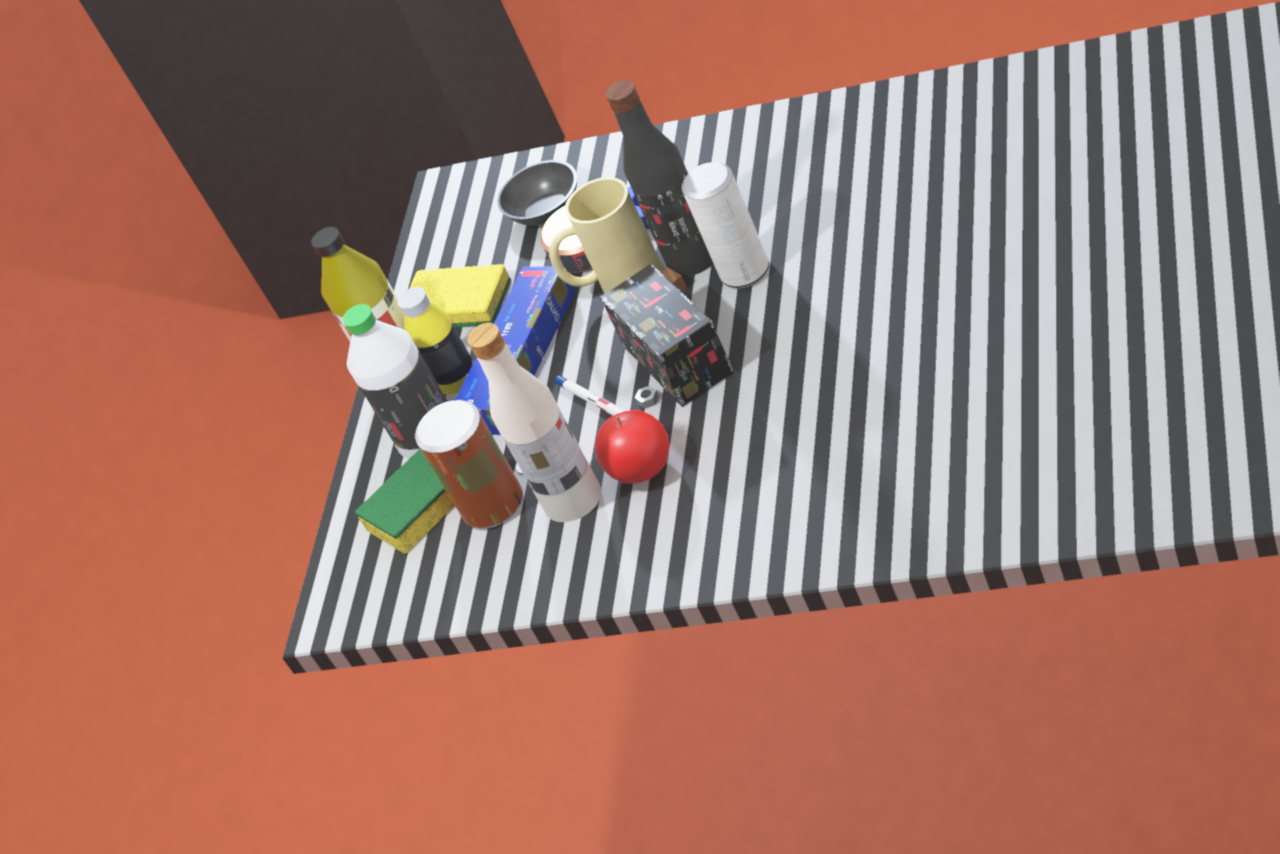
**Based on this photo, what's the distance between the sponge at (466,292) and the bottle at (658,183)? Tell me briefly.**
Between the sponge at (466,292) and the bottle at (658,183), the distance is 0.28 m.

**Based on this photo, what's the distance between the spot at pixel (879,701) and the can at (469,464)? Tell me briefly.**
Between the spot at pixel (879,701) and the can at (469,464), the distance is 1.03 m.

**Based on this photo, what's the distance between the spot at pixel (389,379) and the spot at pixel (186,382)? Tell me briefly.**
Between the spot at pixel (389,379) and the spot at pixel (186,382), the distance is 1.83 m.

